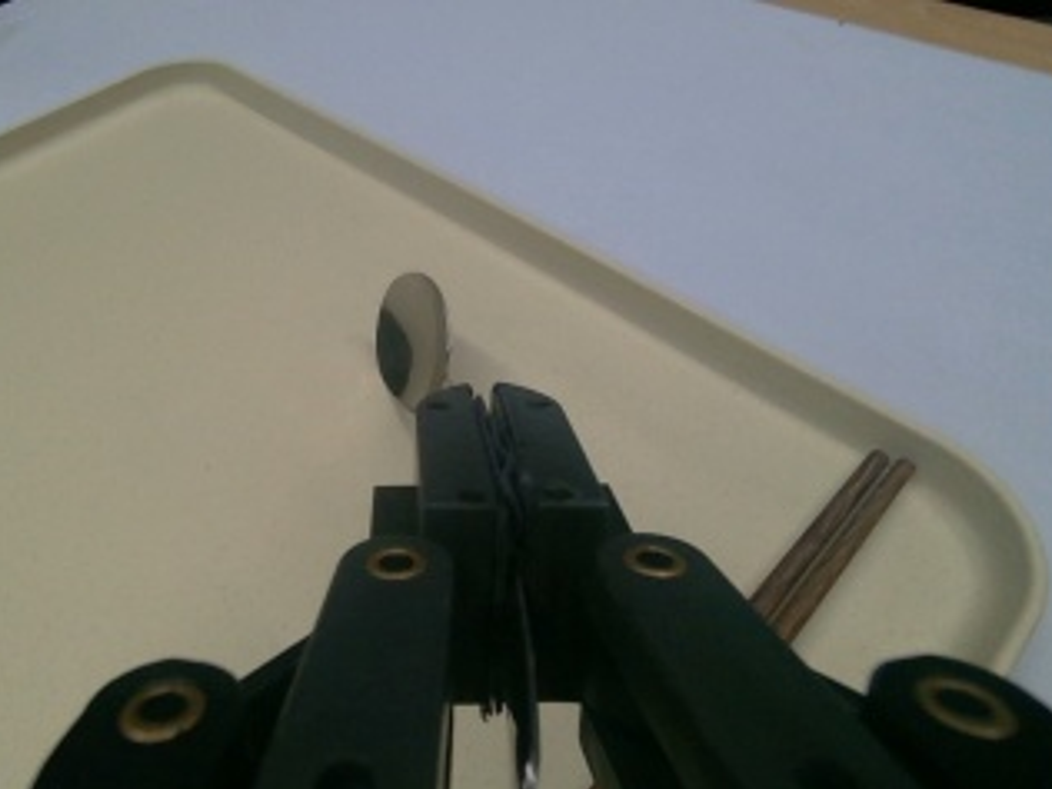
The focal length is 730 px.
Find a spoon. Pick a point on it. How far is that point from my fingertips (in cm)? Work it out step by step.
Where the fingertips would meet: pixel (478, 441), depth ≈ 11.2 cm
Spoon: pixel (414, 327), depth ≈ 19.1 cm
Forward = object depth − fingertip depth = 19.1 − 11.2 = 7.9 cm
Right of the fingertips ≈ -1.1 cm
Down from the fingertips ≈ -2.5 cm
Straight-line distance = √(forward² + right² + down²) = √(7.9² + (-1.1)² + (-2.5)²) = 8.4 cm
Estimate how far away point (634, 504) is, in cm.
18.4
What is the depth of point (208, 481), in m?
0.20
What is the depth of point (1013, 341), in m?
0.21
